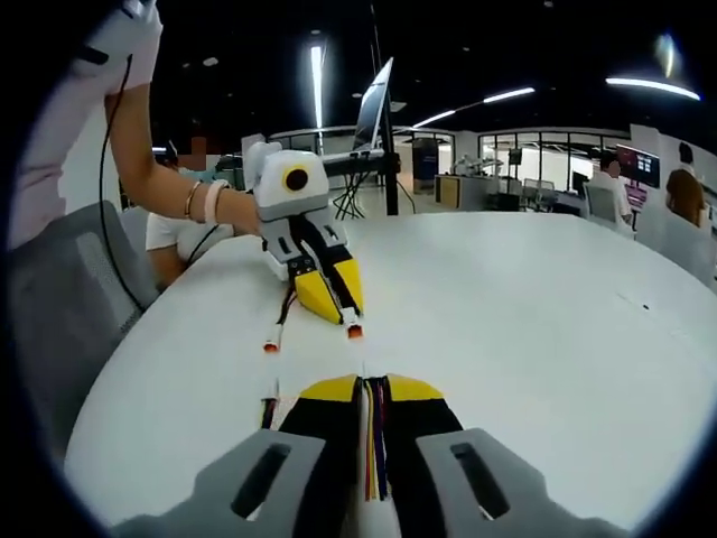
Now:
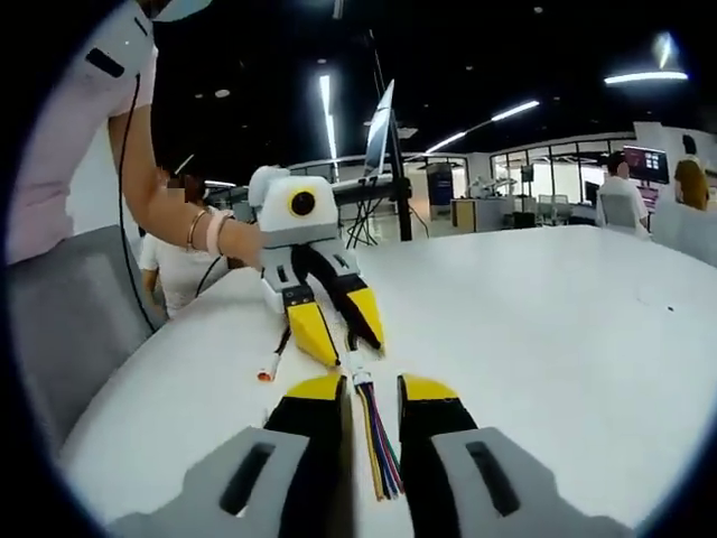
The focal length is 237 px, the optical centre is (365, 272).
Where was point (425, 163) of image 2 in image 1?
[411, 137]
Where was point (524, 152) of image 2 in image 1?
[514, 136]
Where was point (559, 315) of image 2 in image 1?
[539, 298]
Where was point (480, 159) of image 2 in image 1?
[467, 138]
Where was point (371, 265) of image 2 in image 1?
[360, 237]
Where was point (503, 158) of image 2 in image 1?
[492, 139]
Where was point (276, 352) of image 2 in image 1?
[278, 323]
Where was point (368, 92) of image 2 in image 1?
[362, 66]
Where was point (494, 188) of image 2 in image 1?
[480, 168]
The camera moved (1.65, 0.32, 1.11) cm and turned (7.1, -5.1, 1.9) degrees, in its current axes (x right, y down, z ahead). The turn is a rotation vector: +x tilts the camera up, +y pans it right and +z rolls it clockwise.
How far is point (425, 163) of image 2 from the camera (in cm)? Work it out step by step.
Match in image 1: (411, 137)
Lens distortion: too large to triangulate
Depth by eye ≈ 513.2 cm
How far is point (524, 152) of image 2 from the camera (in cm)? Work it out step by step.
Match in image 1: (514, 136)
Lens distortion: too large to triangulate
Depth by eye ≈ 441.0 cm
